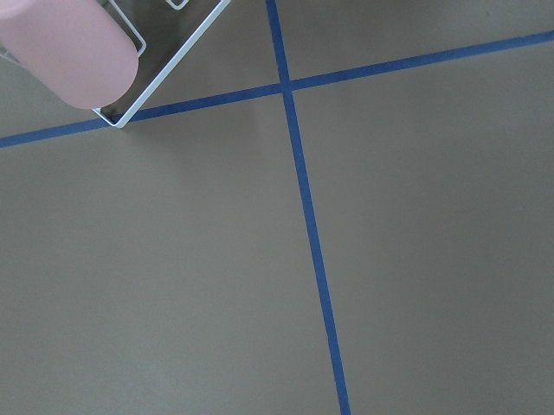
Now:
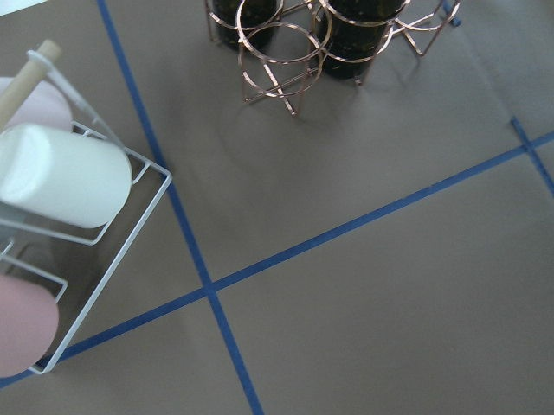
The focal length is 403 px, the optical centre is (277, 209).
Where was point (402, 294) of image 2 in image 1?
[484, 139]
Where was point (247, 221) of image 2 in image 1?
[341, 23]
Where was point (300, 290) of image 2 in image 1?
[379, 109]
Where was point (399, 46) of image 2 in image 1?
out of view
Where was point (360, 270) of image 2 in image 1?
[448, 104]
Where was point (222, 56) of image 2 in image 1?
out of view
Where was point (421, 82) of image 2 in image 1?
out of view
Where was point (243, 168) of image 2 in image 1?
out of view
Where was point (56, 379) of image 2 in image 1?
[127, 136]
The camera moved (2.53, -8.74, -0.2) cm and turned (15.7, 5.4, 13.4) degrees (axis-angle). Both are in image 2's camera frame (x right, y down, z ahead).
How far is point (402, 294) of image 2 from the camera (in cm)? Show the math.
Same point in image 1: (484, 139)
Lens distortion: small
With the camera's turn undone = (484, 139) rotated by (-15.7, -5.4, -13.4) degrees = (426, 211)
Parallax in y = 211 - 294 = -83 px
Pixels from centre = 211 - 209 = 2 px
Depth = (focal length * move down - pixels from centre * move ahead) / parallax = (403 * (-8.74) - 2 * (-0.2)) / (-83) = (-3522.22 - (-0.4)) / (-83) = -3521.82 / (-83) = 42.4 cm
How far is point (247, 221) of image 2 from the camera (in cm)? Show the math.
Same point in image 1: (341, 23)
Lens distortion: small
With the camera's turn undone = (341, 23) rotated by (-15.7, -5.4, -13.4) degrees = (270, 140)
Parallax in y = 140 - 221 = -81 px
Pixels from centre = 140 - 209 = -69 px
Depth = (focal length * move down - pixels from centre * move ahead) / parallax = (403 * (-8.74) - (-69) * (-0.2)) / (-81) = (-3522.22 - 13.8) / (-81) = -3536.02 / (-81) = 43.7 cm
